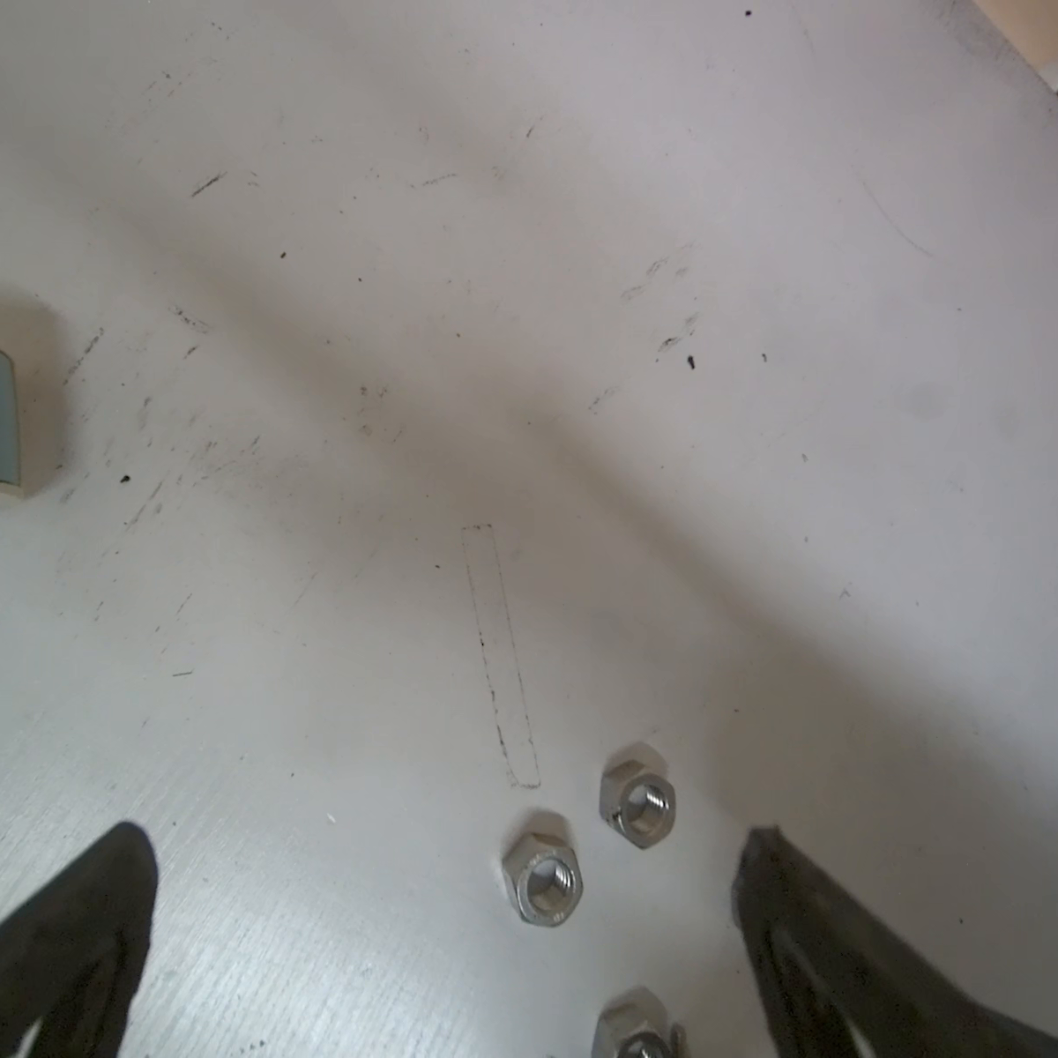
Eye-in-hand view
Operator: Hey, how wide's the nut at (540, 865) (centimetres)?
Robot: about 2.6cm
Operator: Estimate depth: the nut at (540, 865). (Unit: centimetres)
Robot: about 20.5cm
